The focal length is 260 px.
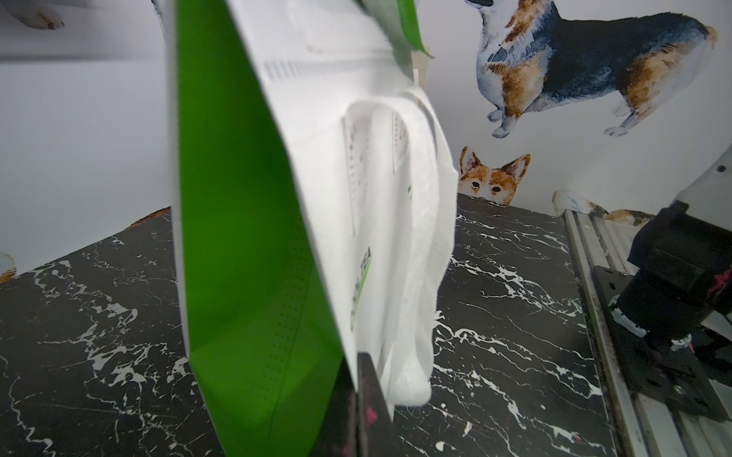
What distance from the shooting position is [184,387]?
0.794ft

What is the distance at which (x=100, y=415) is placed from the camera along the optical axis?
221 millimetres

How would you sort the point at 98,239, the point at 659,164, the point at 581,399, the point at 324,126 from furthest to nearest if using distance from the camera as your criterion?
the point at 659,164
the point at 98,239
the point at 581,399
the point at 324,126

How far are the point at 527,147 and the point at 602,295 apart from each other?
32.8 cm

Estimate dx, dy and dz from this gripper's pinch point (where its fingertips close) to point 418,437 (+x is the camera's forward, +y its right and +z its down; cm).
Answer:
(12.8, 5.2, 12.6)

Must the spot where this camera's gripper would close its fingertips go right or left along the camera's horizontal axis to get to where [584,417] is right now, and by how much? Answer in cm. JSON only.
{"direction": "right", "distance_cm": 21.7}

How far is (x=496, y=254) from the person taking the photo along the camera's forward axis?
44.0 centimetres

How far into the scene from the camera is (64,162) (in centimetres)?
38.4

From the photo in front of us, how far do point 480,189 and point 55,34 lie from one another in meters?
0.807

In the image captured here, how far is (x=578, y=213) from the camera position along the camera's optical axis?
564 mm

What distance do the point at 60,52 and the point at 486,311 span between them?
0.676m

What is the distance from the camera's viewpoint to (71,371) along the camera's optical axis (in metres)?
0.249

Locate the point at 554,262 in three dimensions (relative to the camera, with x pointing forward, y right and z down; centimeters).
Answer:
(43.2, 33.3, 6.2)

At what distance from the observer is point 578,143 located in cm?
52.2

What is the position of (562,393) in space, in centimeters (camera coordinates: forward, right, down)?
(26.1, 20.9, 16.3)

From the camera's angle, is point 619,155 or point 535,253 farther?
point 619,155

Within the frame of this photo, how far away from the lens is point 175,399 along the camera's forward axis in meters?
0.234

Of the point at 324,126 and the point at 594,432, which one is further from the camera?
the point at 594,432

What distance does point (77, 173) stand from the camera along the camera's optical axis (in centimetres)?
39.9

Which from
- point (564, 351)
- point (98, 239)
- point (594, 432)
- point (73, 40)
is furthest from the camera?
point (98, 239)

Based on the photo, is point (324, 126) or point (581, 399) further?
point (581, 399)

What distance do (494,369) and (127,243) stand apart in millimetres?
549

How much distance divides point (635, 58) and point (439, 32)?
348 mm

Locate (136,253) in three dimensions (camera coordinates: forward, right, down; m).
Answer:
(0.392, -0.340, 0.044)

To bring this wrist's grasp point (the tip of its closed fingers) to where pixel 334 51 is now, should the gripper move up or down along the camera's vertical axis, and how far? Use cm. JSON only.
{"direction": "up", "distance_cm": 9.6}

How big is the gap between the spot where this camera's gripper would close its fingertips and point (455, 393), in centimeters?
21.7

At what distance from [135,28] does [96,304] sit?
16.18 inches
